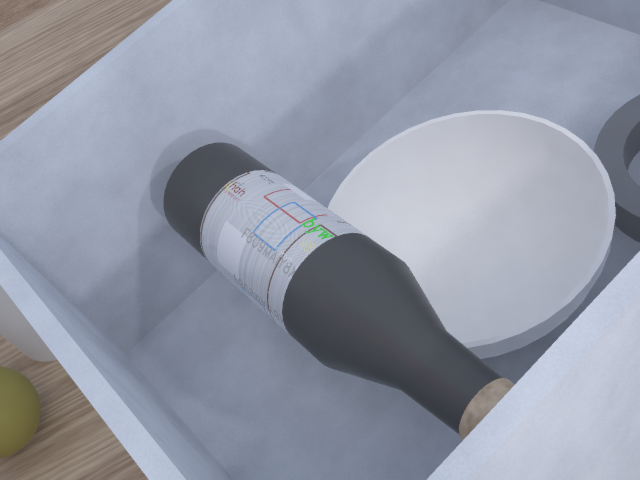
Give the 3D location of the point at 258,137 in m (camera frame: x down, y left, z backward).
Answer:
(-0.064, 0.038, -0.518)

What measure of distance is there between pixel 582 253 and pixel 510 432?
0.727 feet

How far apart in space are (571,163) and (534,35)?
0.165m

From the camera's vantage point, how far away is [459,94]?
569mm

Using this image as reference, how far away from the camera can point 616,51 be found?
543 mm

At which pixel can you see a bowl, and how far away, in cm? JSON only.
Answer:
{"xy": [488, 221], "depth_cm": 49.0}

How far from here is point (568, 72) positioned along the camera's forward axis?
1.794 ft

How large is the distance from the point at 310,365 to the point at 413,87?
0.223 m

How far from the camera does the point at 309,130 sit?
54.3 centimetres

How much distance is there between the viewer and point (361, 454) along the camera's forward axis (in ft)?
1.426

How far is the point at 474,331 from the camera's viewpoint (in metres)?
0.449

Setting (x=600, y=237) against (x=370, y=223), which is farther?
(x=370, y=223)

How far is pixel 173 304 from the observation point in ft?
1.766

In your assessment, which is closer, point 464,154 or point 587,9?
point 464,154

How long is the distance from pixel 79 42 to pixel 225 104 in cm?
36.4

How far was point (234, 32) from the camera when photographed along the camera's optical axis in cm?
47.0

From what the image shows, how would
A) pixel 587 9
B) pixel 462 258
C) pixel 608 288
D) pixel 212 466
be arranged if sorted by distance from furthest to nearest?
pixel 587 9
pixel 462 258
pixel 212 466
pixel 608 288

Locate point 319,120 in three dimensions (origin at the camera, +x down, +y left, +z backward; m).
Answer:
(-0.079, 0.000, -0.544)
